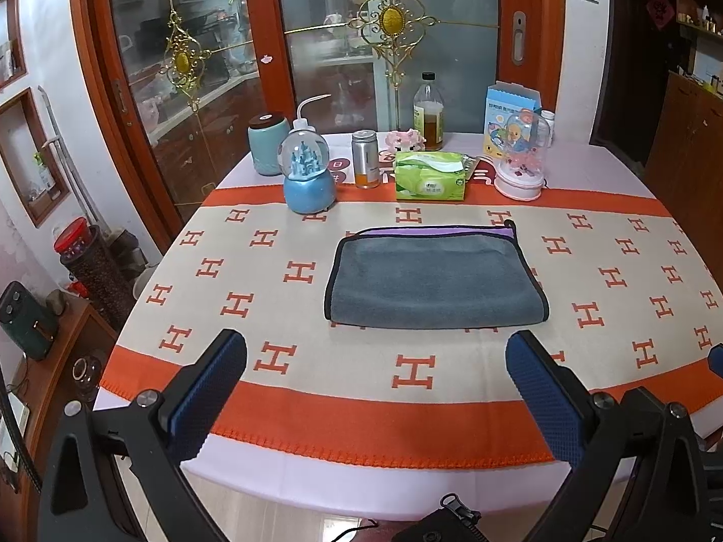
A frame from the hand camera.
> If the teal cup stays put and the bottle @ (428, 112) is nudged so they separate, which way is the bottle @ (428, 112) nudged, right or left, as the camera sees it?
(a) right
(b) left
a
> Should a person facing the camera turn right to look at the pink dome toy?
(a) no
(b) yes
a
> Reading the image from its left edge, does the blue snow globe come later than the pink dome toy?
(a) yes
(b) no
b
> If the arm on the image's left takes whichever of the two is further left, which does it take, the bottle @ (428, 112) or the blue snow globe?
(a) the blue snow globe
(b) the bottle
a
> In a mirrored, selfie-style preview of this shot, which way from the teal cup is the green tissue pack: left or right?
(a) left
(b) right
a
